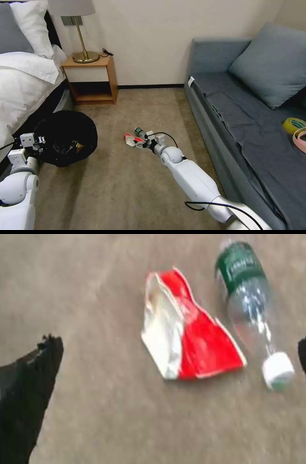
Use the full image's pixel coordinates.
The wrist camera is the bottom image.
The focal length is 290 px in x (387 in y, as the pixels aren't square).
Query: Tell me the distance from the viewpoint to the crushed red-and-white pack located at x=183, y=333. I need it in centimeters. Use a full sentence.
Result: The crushed red-and-white pack located at x=183, y=333 has a depth from the camera of 33.3 centimeters.
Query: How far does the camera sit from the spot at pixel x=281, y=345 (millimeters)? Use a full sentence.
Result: Relative to the camera, the spot at pixel x=281, y=345 sits at a depth of 364 millimeters.
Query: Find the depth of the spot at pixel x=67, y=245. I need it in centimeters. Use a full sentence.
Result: The spot at pixel x=67, y=245 lies at roughly 53.3 centimeters from the camera.
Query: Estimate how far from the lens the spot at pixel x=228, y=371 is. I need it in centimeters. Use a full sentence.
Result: Relative to the camera, the spot at pixel x=228, y=371 sits at a depth of 35.4 centimeters.
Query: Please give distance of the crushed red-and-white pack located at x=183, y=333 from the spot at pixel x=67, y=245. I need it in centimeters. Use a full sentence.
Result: As the crow flies, the crushed red-and-white pack located at x=183, y=333 to the spot at pixel x=67, y=245 is 30.7 centimeters.
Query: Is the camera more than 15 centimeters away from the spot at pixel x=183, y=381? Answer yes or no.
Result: yes
